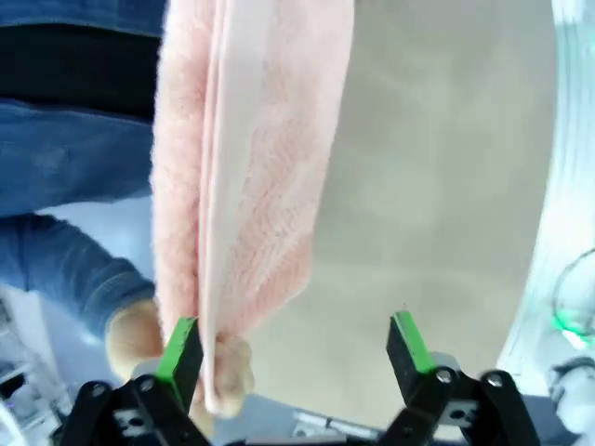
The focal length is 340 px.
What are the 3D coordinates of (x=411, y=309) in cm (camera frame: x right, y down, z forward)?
(20.8, 14.8, 57.7)

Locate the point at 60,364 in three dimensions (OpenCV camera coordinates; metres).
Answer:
(-2.555, 1.477, 2.806)

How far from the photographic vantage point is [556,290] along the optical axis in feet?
1.939

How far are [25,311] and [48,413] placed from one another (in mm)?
1487

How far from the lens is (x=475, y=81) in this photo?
1.518ft

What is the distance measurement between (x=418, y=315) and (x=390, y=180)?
248 mm

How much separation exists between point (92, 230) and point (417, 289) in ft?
7.526

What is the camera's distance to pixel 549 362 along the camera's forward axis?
543 millimetres

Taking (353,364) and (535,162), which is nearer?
(535,162)

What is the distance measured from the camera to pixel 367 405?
0.644 metres

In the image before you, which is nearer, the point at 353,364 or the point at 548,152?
the point at 548,152

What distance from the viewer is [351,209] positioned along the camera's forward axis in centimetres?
57.9

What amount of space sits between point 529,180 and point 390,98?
275 millimetres

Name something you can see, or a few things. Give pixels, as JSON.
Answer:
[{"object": "towel", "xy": [252, 186]}]

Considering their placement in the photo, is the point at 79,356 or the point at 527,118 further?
the point at 79,356

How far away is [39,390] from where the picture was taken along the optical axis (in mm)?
3330

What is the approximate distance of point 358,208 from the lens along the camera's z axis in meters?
0.574

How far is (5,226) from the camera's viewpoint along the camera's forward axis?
0.309m
